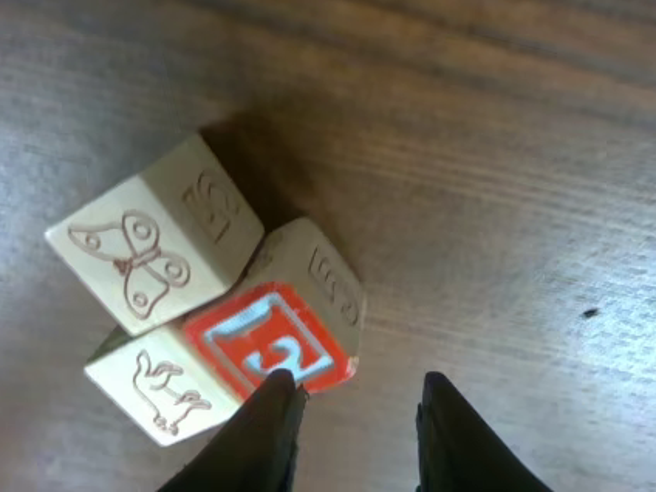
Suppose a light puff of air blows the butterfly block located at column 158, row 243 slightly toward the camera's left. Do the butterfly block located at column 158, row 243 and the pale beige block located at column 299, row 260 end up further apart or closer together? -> further apart
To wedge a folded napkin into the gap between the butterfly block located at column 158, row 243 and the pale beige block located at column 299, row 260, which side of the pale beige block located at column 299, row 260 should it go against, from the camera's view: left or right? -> left
